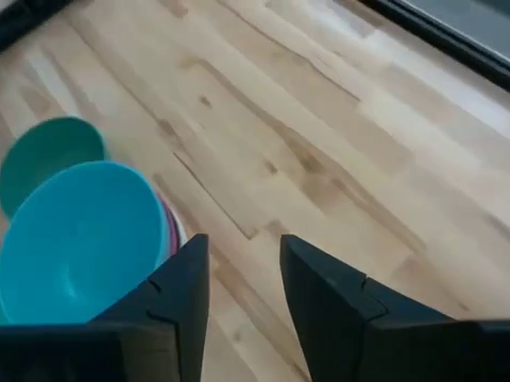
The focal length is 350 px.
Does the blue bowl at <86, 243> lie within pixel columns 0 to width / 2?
yes
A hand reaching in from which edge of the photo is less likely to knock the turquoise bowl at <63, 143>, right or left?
right
